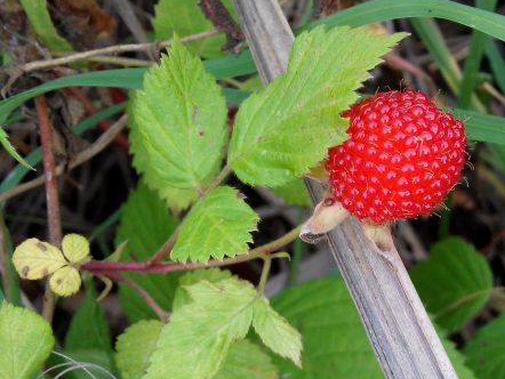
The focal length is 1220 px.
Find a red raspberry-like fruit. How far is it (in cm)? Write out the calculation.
Pixel: (395, 158)
Edges: (341, 203), (451, 115)
Apparent span = √((451 - 341)² + (203 - 115)²) = 141 px
Real span ≈ 1.8 cm
Distance from the camera = focal length × real span / apparent span = 1220 × 1.8 / 141 = 15.6 cm
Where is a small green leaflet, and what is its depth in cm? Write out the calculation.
Pixel: (303, 104)
Edges: (240, 178), (367, 31)
Apparent span = √((367 - 240)² + (178 - 31)²) = 194 px
Real span ≈ 2.6 cm
Distance from the camera = focal length × real span / apparent span = 1220 × 2.6 / 194 = 16.4 cm
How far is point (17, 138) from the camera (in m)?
0.24
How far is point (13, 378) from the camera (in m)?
0.17
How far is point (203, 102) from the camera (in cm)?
17.0
